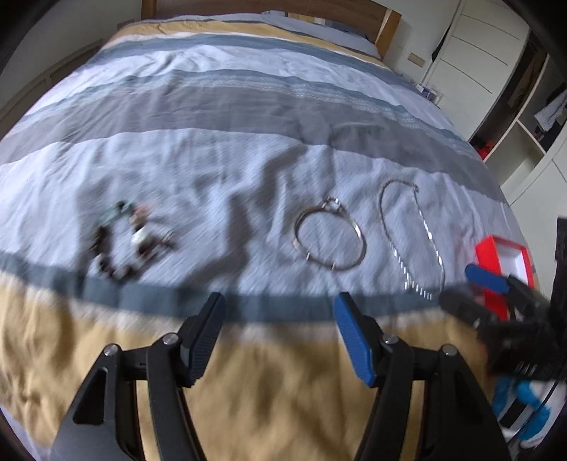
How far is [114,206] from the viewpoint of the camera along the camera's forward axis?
152 mm

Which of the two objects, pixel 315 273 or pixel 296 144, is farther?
pixel 296 144

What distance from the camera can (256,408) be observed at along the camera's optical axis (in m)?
0.110

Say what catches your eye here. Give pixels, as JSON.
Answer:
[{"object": "round silver metal bangle", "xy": [330, 236]}, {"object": "blurred dark beaded bracelet", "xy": [124, 245]}, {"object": "long silver chain necklace", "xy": [411, 238]}]

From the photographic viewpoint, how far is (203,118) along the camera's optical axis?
0.235 m

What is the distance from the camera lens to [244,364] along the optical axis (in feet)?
0.408

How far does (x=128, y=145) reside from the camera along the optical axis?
0.626 feet

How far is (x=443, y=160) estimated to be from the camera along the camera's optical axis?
1.081 feet

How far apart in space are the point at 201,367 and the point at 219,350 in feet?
0.180

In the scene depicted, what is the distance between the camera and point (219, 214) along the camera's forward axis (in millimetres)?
173

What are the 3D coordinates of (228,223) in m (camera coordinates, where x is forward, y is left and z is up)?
(0.171, 0.042, 0.012)

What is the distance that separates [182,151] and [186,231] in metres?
0.099

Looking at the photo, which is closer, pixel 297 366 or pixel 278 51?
pixel 297 366

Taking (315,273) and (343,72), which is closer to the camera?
(315,273)

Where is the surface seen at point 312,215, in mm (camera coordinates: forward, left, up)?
(201, -29, 22)

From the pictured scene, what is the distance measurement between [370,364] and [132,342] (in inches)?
5.63

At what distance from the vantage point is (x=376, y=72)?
0.666 meters

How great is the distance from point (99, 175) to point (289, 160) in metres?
0.210
